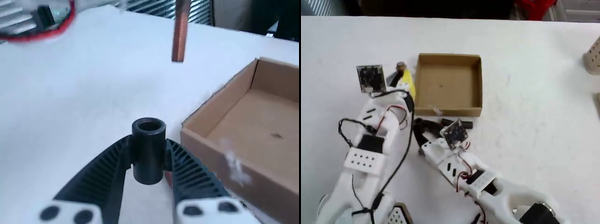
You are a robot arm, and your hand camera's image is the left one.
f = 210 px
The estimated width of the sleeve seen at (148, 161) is 1.9 centimetres.
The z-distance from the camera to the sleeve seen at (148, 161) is 11.9 centimetres.
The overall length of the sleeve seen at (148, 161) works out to 4.0 centimetres.
